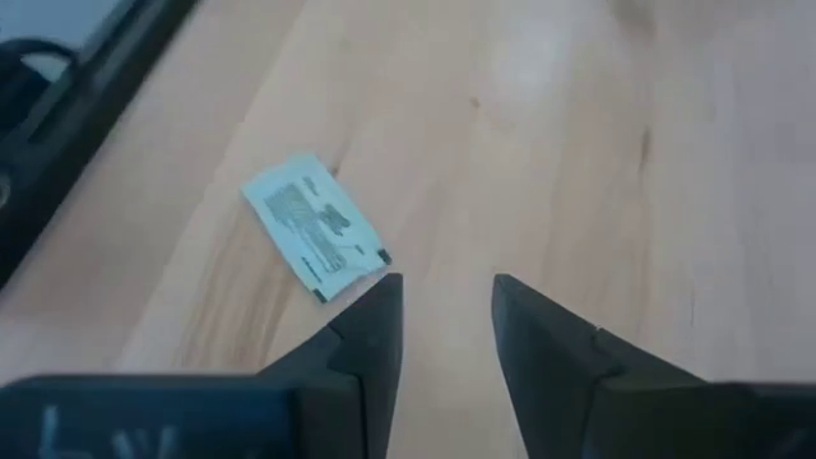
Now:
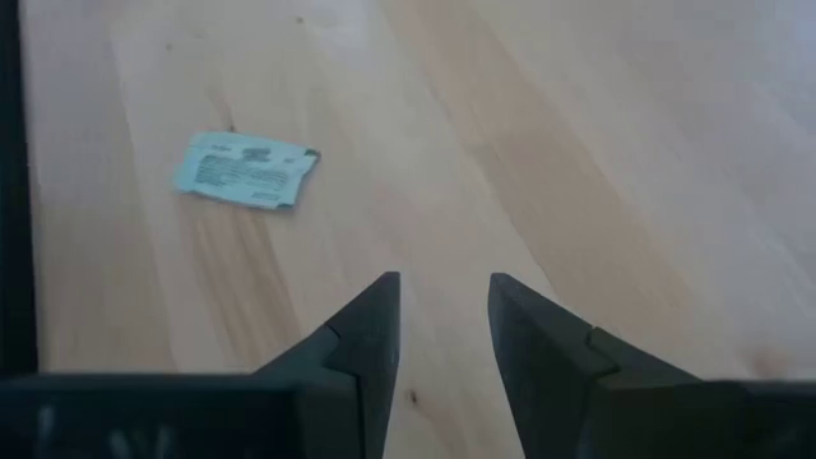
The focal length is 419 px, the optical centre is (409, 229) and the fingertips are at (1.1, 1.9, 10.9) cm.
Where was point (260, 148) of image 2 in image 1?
[342, 215]
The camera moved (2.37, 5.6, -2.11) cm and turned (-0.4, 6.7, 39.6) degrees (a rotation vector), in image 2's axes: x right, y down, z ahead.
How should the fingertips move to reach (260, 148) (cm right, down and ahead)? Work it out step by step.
In image 1: (342, 215)
Lens distortion: small
Corrected for the turn = (342, 215) rotated by (0.4, -6.7, -39.6) degrees = (300, 276)
Disparity in y = 276 - 148 = 128 px
Pixels from centre = 276 - 229 = 47 px
Depth = (focal length · move down - pixels from centre · move ahead) / disparity = (419 · 5.6 - 47 · (-2.11)) / 128 = (2346.4 - (-99.17)) / 128 = 2445.57 / 128 = 19.1 cm
Right of the camera = (x - centre x) · depth / focal length = (260 - 409) · 19.1 / 419 = -6.8 cm
Down from the camera = (y - centre y) · depth / focal length = (148 - 229) · 19.1 / 419 = -3.7 cm
From the fingertips = (right, down, depth) - fingertips = (-6.8, -3.7, 19.1) - (1.1, 1.9, 10.9) = (-7.9, -5.6, 8.2) cm
Between the fingers? no
